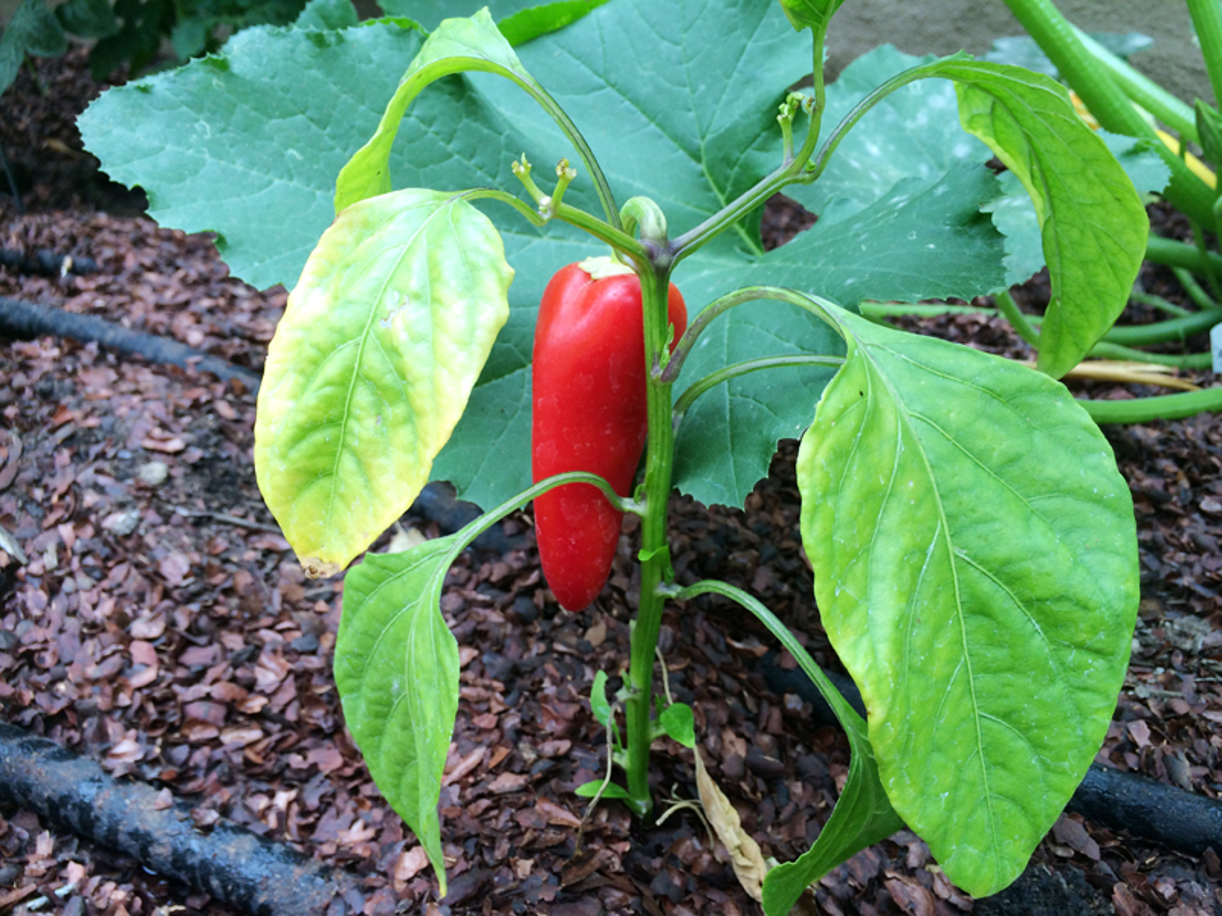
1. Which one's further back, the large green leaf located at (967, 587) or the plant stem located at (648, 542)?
The plant stem.
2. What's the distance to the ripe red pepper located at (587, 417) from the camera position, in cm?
It's about 33.4 cm away.
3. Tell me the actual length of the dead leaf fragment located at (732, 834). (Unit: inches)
Looks like 1.9 in.
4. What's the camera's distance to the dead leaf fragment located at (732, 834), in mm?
It's roughly 381 mm from the lens.
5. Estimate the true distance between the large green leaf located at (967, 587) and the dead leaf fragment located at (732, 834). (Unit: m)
Looks like 0.160 m.
